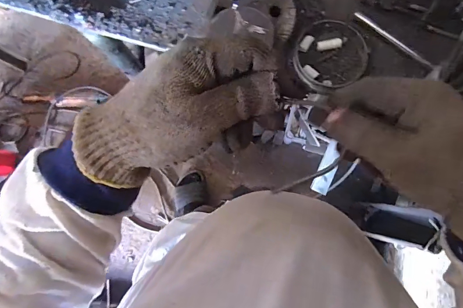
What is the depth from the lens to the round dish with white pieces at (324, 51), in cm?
42.9
